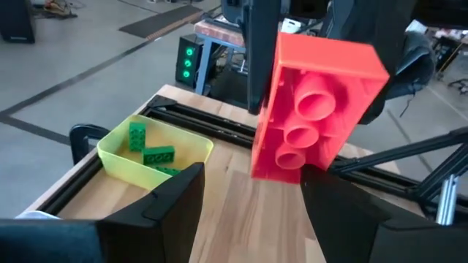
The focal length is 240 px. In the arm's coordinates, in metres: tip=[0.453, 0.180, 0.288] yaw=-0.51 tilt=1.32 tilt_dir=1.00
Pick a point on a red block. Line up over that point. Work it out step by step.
Red block: at (330, 76)
Spot straight below the gripper: (257, 175)
Error right in the image ≈ 0.011 m
Error up in the image ≈ -0.003 m
Image right, in the arm's axes = (cos(yaw), sin(yaw)) = (cos(-0.51), sin(-0.51)) = (0.873, -0.488)
Image up, in the arm's axes = (-sin(yaw), cos(yaw)) = (0.488, 0.873)
Move = error right × image right + error up × image up = 0.011 × (0.873, -0.488) + (-0.003) × (0.488, 0.873) = (0.008, -0.008) m
Target = tip + move = (0.453, 0.180) + (0.008, -0.008) = (0.461, 0.172) m
Distance to move = √(0.008² + (-0.008)²) = 0.011 m
Lined up before the move (within 0.02 m)? 0.011 < 0.02, so yes
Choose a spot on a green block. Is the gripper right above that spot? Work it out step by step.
Green block: at (158, 155)
Spot straight below the gripper: (257, 175)
Error right in the image ≈ -0.113 m
Error up in the image ≈ 0.285 m
Image right, in the arm's axes = (cos(yaw), sin(yaw)) = (cos(-0.51), sin(-0.51)) = (0.873, -0.488)
Image up, in the arm's axes = (-sin(yaw), cos(yaw)) = (0.488, 0.873)
Move = error right × image right + error up × image up = -0.113 × (0.873, -0.488) + 0.285 × (0.488, 0.873) = (0.040, 0.304) m
Target = tip + move = (0.453, 0.180) + (0.040, 0.304) = (0.493, 0.484) m
Distance to move = √(0.040² + 0.304²) = 0.307 m
Lined up (within 0.02 m)? 0.307 ≥ 0.02, so no
